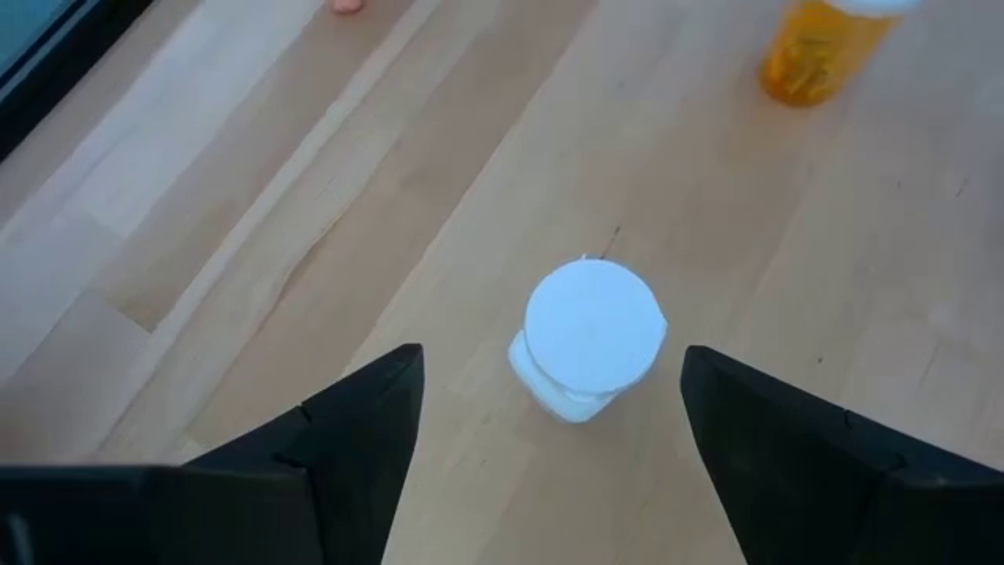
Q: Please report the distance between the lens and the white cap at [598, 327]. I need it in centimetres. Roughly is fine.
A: 14 cm
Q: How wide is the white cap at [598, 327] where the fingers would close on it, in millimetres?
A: 39 mm
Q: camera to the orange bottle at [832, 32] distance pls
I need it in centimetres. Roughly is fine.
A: 21 cm
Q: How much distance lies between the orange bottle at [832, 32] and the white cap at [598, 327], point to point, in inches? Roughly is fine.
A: 7 in
